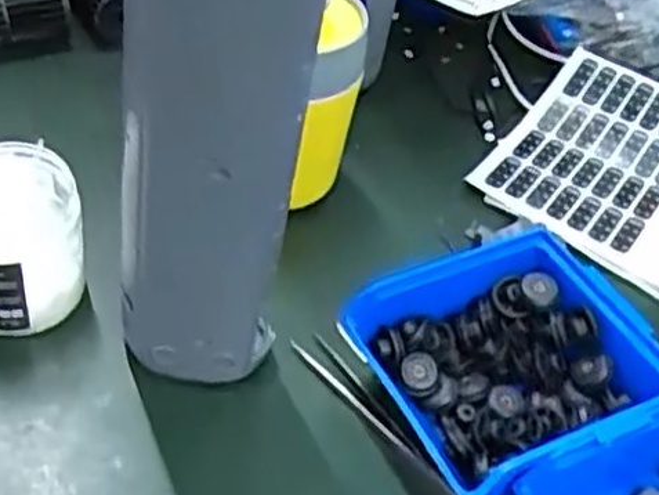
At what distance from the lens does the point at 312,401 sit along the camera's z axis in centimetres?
49.8

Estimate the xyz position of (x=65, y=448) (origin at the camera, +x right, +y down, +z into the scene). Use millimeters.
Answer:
(-132, 100, 451)

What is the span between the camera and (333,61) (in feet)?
1.699

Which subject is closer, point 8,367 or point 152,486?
point 152,486

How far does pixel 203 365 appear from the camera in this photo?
483 millimetres

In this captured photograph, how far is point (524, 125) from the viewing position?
697mm

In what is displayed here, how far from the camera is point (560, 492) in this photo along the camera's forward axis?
0.474 metres

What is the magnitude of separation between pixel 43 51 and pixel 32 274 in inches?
10.39

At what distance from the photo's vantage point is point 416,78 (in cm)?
73.6

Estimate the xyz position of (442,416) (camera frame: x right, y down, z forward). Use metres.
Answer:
(0.060, 0.089, 0.499)

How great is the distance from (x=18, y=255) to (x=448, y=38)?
44.0 centimetres

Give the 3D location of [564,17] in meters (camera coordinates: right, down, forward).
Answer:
(0.189, -0.186, 0.735)

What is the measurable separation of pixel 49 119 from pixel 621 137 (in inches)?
16.75

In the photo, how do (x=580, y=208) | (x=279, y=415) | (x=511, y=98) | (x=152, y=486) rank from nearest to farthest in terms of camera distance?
(x=152, y=486) < (x=279, y=415) < (x=580, y=208) < (x=511, y=98)

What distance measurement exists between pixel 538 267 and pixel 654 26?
1.014ft

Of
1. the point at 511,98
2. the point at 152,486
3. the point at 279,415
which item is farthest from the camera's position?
the point at 511,98

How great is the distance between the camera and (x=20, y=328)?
0.494 meters

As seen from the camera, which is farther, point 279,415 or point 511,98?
point 511,98

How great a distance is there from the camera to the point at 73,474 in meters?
0.443

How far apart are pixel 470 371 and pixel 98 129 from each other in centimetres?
30.1

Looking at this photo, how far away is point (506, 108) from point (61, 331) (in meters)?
0.384

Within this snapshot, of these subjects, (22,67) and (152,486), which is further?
(22,67)

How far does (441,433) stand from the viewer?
0.498 meters
